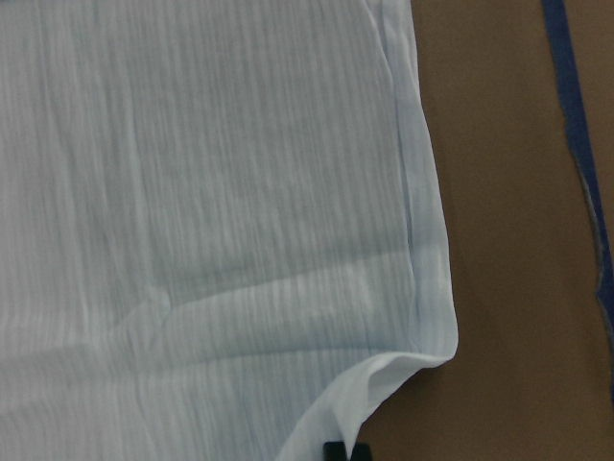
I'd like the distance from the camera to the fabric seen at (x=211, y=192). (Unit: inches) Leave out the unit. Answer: 7.9
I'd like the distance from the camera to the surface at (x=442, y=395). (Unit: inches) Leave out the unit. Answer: 7.5
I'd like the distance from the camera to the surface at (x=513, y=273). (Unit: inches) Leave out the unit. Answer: 7.5
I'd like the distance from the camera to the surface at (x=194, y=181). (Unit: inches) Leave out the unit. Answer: 8.0
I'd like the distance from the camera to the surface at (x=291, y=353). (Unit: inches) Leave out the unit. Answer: 7.7
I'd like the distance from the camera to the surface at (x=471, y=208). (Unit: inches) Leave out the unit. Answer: 7.6
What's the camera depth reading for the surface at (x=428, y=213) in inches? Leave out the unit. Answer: 7.6
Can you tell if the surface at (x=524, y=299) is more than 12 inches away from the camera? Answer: no
